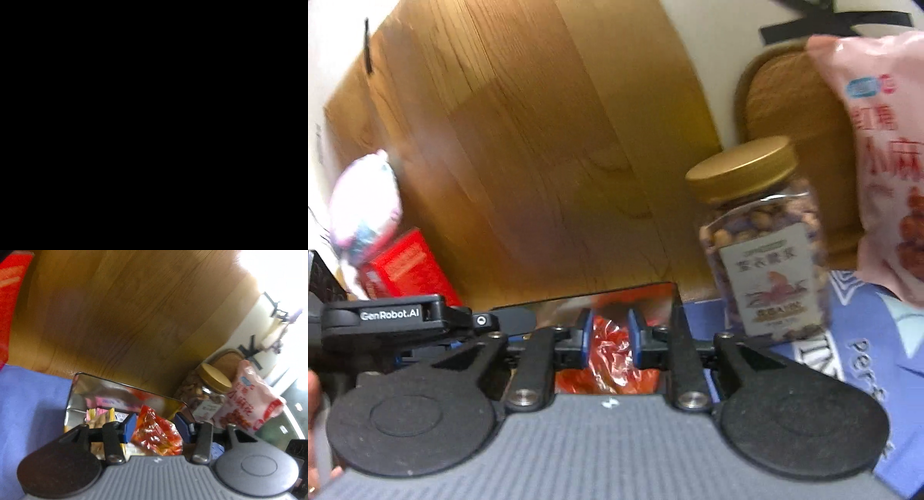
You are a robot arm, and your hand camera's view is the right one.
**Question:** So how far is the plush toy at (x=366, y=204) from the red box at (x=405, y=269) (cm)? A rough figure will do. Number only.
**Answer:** 11

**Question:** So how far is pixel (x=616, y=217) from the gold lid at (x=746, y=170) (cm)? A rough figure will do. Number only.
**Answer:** 17

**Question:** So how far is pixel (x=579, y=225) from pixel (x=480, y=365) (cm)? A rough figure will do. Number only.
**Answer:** 26

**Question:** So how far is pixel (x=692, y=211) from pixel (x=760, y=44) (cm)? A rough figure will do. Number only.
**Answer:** 18

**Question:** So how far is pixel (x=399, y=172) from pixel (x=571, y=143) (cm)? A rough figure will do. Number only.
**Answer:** 31

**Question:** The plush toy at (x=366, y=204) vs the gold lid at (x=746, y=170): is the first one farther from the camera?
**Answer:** yes

